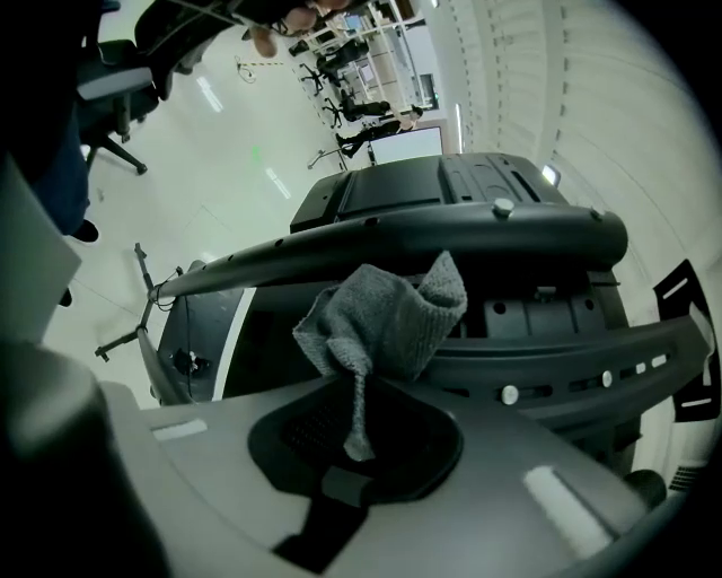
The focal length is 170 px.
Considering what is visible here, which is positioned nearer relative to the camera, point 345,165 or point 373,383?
point 373,383

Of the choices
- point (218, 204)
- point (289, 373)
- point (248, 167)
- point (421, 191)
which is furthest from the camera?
point (248, 167)

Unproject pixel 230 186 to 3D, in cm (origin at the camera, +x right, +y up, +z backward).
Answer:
(-105.4, 81.7, -104.3)

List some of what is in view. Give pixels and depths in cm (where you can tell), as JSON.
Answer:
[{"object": "TV stand", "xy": [451, 238], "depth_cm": 10.5}, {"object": "grey cloth", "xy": [384, 322]}]

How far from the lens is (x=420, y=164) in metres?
0.402

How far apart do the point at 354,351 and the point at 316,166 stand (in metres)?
2.746

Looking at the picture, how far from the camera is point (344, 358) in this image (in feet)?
0.331

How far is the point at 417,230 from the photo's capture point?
0.099m

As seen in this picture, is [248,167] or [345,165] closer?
[248,167]

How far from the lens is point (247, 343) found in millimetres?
234

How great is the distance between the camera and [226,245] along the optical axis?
1067 millimetres

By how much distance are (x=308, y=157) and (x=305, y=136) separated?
33.1cm

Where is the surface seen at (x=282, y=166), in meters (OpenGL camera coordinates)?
(-0.870, 1.336, -1.527)

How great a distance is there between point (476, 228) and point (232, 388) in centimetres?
35.4

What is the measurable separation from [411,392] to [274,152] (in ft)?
7.209

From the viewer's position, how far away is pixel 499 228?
0.098 m

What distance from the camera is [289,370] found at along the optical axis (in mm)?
191

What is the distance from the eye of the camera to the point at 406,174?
0.392 meters
